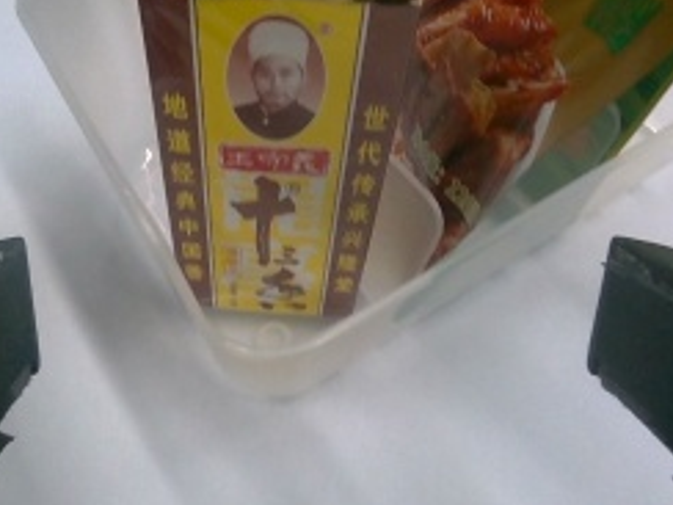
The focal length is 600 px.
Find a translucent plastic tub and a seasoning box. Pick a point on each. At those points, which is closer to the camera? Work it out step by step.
Translucent plastic tub: pixel (277, 354), depth ≈ 15.3 cm
Seasoning box: pixel (279, 1), depth ≈ 12.1 cm
Depths: 12.1 < 15.3
Closer: seasoning box
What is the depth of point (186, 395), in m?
0.201
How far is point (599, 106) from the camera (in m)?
0.135
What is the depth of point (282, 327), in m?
0.209
